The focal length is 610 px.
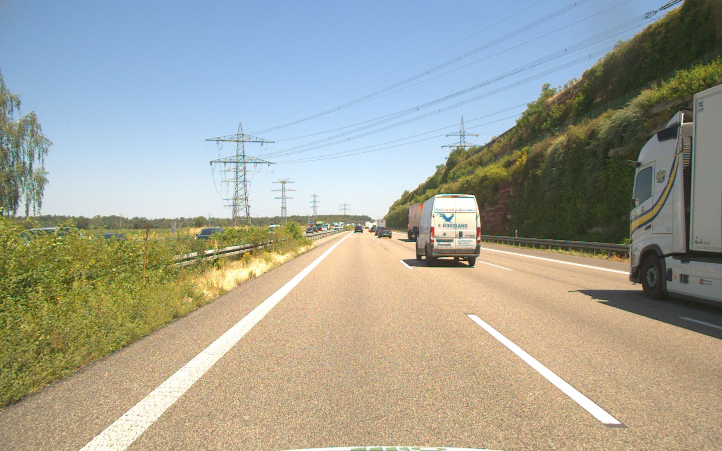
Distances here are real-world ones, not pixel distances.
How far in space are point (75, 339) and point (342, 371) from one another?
9.86 ft

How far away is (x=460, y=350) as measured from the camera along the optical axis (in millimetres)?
7412

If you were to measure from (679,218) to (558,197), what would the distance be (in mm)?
37943

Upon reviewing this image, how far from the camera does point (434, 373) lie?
635 centimetres

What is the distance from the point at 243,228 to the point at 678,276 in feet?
52.4

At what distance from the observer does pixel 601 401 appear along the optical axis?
5344 millimetres

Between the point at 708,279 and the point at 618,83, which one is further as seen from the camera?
the point at 618,83

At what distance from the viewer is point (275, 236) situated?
32.0 metres

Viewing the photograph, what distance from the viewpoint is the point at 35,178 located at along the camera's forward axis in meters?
50.9

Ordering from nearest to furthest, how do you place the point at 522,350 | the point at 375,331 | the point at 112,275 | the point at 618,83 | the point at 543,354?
the point at 543,354 → the point at 522,350 → the point at 375,331 → the point at 112,275 → the point at 618,83

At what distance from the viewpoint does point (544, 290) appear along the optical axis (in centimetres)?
1479

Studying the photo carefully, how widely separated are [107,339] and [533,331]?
5.78 meters

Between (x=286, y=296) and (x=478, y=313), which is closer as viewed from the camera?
(x=478, y=313)

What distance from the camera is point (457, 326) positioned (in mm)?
9260

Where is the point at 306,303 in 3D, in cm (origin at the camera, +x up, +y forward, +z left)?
(-152, 1184, 118)

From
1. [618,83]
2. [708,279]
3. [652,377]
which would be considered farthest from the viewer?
[618,83]

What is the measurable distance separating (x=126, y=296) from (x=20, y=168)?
48.2 metres

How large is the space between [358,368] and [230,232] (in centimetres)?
1742

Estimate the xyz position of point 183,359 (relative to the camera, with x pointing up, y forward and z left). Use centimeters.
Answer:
(-146, 675, 204)

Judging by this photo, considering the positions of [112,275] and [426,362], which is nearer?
[426,362]

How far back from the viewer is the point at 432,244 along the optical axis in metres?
23.5

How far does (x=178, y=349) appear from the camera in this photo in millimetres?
7311

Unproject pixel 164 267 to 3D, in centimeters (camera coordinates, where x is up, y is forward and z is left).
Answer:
(-86, 1218, 406)
